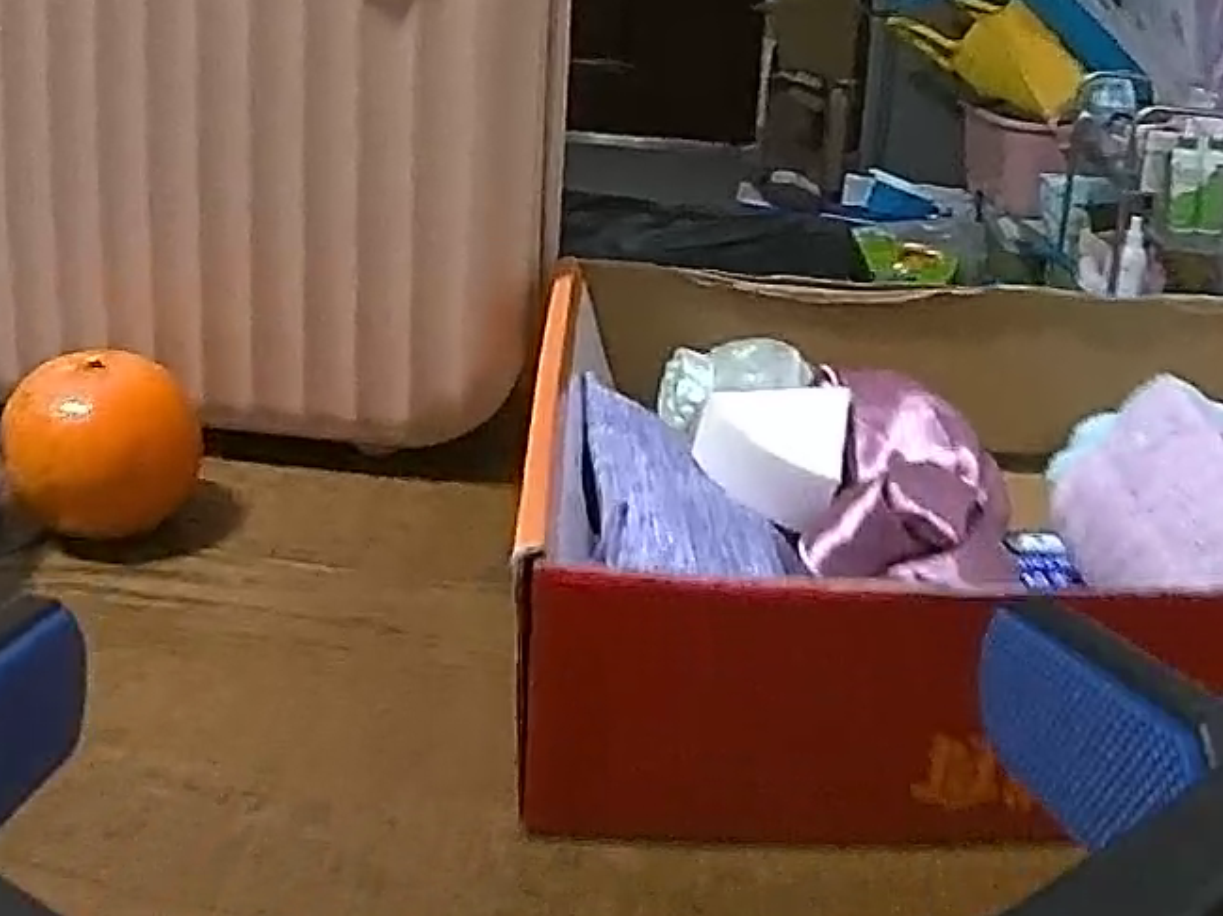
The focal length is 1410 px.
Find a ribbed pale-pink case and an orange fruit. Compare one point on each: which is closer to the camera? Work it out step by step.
Ribbed pale-pink case: at (89, 63), depth ≈ 43.5 cm
Orange fruit: at (98, 430), depth ≈ 39.4 cm
Depths: 39.4 < 43.5
Closer to the camera: orange fruit
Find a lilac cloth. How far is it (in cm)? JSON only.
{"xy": [916, 515], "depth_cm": 30.8}
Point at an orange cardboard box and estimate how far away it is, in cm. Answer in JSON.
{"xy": [686, 711], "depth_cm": 27.5}
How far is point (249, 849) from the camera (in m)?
0.28
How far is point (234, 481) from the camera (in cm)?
45.2
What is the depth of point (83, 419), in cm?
39.4
